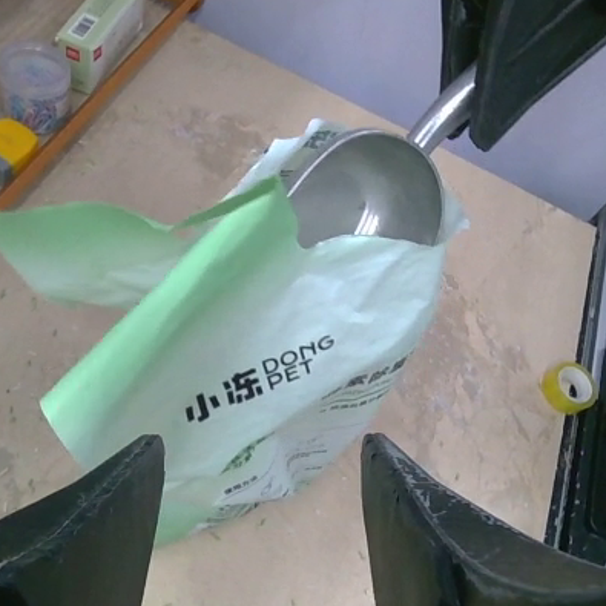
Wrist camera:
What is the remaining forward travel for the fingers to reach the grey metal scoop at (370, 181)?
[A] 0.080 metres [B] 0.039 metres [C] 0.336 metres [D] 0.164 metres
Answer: D
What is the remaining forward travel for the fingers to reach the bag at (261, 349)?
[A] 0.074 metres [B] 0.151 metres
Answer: A
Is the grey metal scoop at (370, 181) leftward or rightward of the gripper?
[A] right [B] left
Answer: A
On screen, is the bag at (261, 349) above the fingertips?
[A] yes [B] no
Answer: A
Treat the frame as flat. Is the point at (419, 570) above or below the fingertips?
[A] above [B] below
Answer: B
